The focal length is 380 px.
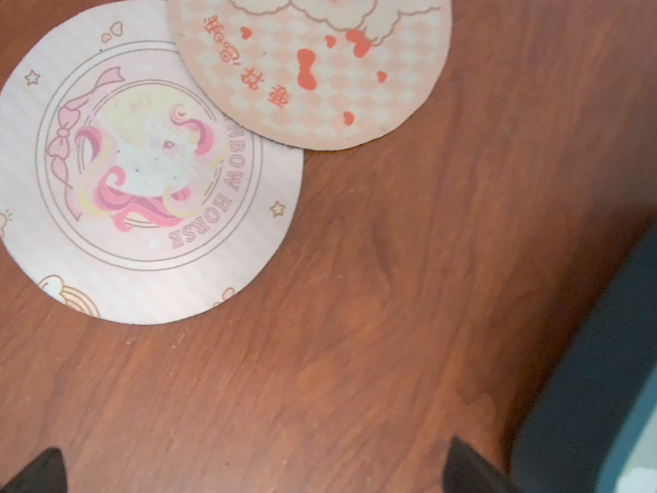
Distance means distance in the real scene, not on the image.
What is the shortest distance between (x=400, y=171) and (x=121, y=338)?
0.183 m

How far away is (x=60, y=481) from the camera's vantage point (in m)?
0.077

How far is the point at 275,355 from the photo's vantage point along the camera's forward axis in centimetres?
21.1

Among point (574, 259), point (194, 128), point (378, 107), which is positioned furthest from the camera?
point (574, 259)

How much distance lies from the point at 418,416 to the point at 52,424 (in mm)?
197

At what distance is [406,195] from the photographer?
9.50 inches

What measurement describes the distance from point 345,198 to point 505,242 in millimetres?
100

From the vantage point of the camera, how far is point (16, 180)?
183 millimetres

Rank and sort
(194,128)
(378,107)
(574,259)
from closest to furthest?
(194,128) < (378,107) < (574,259)

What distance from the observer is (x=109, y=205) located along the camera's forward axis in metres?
0.195

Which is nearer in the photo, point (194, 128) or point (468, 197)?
point (194, 128)

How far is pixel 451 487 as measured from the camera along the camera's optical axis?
0.100 metres

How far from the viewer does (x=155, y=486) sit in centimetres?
18.8

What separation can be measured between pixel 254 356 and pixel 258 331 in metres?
0.012

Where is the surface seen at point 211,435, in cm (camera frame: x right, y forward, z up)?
(-6.3, 19.8, -9.4)

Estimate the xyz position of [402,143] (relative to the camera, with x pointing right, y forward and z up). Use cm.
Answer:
(4.2, 24.4, 5.9)

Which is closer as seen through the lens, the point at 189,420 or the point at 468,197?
the point at 189,420

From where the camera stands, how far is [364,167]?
237 millimetres

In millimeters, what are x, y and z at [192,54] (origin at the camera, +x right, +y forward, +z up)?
(-80, 213, 106)

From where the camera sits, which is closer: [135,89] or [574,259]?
[135,89]

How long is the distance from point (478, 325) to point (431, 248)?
0.049m

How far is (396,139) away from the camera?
0.244 meters

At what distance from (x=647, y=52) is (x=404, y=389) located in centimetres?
26.6
